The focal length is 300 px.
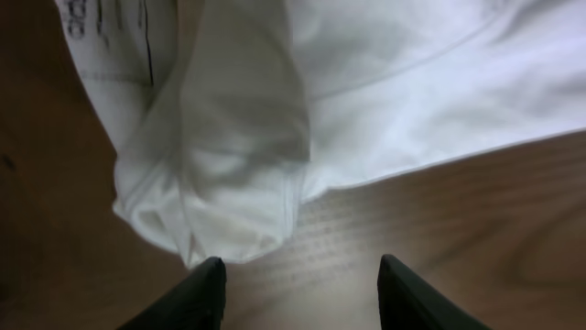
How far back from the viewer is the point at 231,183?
5.25 inches

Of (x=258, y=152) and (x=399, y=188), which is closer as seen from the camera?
(x=258, y=152)

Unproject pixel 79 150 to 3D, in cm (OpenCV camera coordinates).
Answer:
(-10.3, -0.7, 14.0)

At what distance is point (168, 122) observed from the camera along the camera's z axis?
0.134 meters

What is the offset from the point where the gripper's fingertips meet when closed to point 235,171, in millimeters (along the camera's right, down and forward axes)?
(-26, -31, 39)

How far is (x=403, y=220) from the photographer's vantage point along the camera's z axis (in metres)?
0.175

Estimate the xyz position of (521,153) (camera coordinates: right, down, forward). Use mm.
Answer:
(133, -7, 173)

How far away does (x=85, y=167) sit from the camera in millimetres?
142

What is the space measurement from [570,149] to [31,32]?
0.934ft

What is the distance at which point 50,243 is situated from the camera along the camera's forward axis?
0.152 m

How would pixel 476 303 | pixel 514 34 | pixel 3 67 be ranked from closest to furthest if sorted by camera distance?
pixel 3 67
pixel 514 34
pixel 476 303

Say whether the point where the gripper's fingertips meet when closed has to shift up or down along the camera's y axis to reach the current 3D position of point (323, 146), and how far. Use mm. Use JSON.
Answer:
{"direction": "up", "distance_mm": 44}

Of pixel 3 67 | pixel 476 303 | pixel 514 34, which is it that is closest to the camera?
pixel 3 67

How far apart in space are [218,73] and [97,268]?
0.123 metres

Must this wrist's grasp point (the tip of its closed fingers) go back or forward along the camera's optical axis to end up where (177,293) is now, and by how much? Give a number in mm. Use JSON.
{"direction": "back", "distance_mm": 27}

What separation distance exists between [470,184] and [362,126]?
0.079 metres

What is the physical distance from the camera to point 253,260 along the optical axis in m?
0.170

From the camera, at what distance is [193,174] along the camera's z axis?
131mm

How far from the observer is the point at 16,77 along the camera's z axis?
12.8 centimetres

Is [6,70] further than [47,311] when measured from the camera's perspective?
No

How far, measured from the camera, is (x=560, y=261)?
202 mm

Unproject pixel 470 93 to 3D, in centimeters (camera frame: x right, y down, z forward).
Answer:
(9.2, -3.8, 15.5)

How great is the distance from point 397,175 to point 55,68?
173mm

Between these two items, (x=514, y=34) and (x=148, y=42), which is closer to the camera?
(x=148, y=42)

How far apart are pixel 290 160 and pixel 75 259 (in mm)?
126

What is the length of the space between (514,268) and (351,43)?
18.5 cm

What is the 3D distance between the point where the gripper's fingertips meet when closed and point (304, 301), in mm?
101
